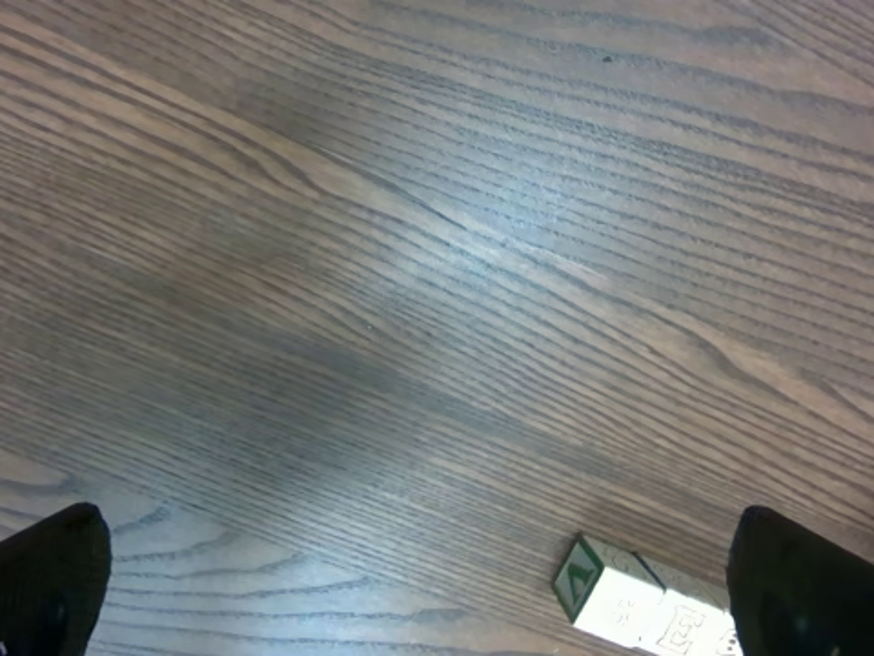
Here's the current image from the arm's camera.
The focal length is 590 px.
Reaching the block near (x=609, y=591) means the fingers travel 8.3 centimetres to the right, 13.3 centimetres down and 10.1 centimetres forward.
